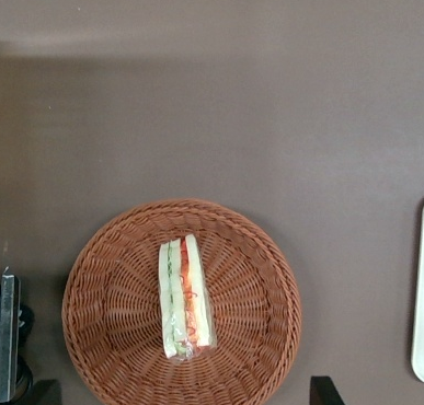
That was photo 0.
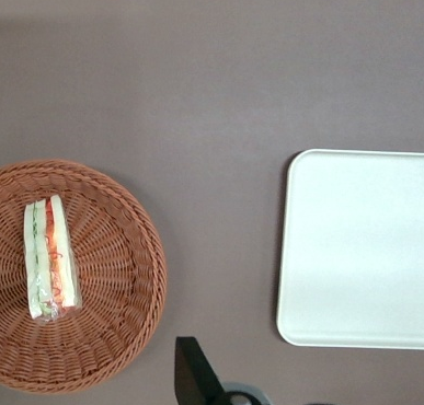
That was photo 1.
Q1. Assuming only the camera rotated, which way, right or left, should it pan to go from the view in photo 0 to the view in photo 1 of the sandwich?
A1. right

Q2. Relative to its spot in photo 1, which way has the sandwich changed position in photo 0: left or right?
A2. right

